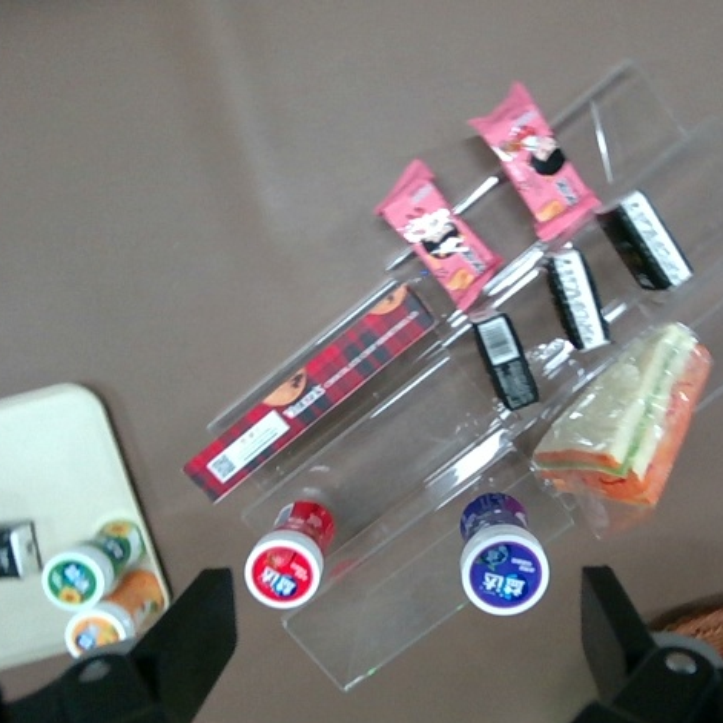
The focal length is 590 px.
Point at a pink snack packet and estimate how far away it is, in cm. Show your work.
Pixel: (415, 207)
Edges: (396, 183), (484, 285)
Apparent size = √((484 − 396)² + (285 − 183)²) = 135 px
Physical size ≈ 11.5 cm
Depth = focal length × physical size ÷ apparent size = 590 × 11.5 ÷ 135 = 50.3 cm
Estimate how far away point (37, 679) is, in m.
0.62
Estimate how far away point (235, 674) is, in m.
0.63
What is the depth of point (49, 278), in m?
0.56
